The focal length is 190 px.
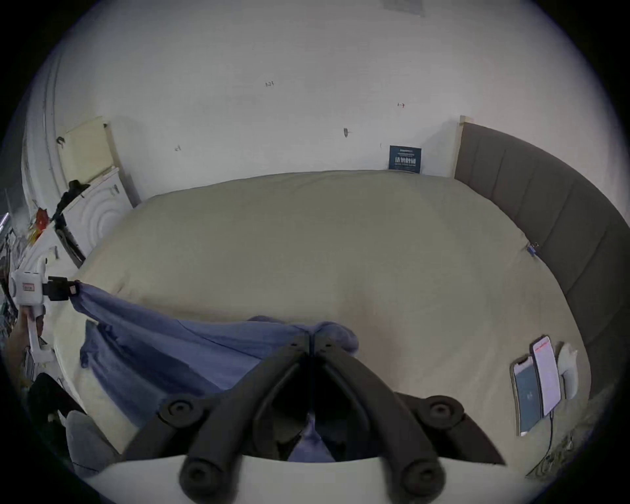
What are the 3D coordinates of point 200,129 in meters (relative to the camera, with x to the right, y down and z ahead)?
(-0.630, -0.677, 0.748)

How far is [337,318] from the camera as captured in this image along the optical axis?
0.28 meters

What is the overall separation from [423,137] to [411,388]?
102.7 centimetres

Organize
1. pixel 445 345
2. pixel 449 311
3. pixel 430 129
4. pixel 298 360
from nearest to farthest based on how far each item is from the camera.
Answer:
pixel 298 360, pixel 445 345, pixel 449 311, pixel 430 129

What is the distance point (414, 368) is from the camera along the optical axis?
0.20 meters

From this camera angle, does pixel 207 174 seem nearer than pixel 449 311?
No

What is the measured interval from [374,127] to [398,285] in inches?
31.36

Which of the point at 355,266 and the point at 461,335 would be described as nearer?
the point at 461,335

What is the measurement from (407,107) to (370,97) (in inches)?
7.41

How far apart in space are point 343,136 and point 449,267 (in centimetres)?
76.6

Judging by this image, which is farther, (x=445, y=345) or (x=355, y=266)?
(x=355, y=266)

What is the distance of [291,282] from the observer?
33.9 centimetres

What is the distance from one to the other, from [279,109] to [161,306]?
35.76 inches

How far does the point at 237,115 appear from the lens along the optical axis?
0.72m

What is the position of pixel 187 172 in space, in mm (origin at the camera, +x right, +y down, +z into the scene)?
(-796, -500, 918)

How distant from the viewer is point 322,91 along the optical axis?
643mm

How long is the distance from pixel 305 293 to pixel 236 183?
0.77m

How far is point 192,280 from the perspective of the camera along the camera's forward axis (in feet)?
1.17

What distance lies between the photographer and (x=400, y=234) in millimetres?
416

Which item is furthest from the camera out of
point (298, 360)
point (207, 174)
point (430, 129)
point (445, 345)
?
point (207, 174)

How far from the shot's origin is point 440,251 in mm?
356

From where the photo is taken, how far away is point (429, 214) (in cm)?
47.3

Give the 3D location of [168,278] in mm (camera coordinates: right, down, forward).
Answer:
(-362, 63, 367)
